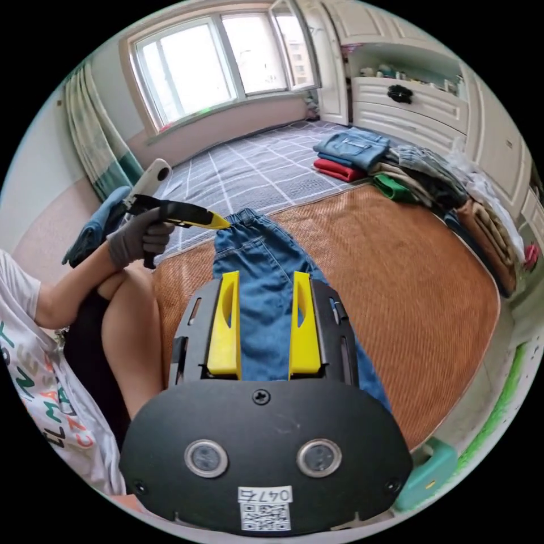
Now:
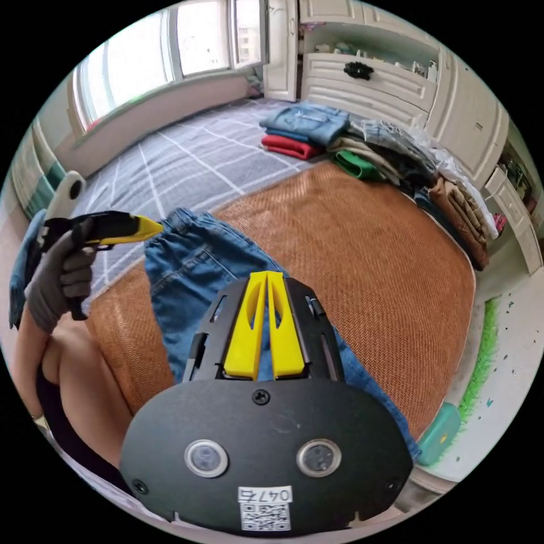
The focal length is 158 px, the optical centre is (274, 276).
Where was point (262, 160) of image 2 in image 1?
[312, 180]
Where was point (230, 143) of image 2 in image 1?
[288, 162]
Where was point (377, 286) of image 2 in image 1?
[389, 284]
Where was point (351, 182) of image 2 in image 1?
[384, 201]
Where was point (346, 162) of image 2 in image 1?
[382, 185]
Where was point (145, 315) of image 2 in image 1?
[207, 274]
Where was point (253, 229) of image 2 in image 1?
[297, 230]
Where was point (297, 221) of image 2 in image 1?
[332, 228]
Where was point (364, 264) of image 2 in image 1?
[381, 266]
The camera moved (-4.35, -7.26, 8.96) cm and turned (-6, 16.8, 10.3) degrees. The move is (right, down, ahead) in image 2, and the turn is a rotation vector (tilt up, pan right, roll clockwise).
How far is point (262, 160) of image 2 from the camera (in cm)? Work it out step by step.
In image 1: (312, 180)
Lens distortion: too large to triangulate
Estimated depth ≈ 46.0 cm
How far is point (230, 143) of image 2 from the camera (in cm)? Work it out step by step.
In image 1: (288, 162)
Lens distortion: too large to triangulate
Estimated depth ≈ 55.7 cm
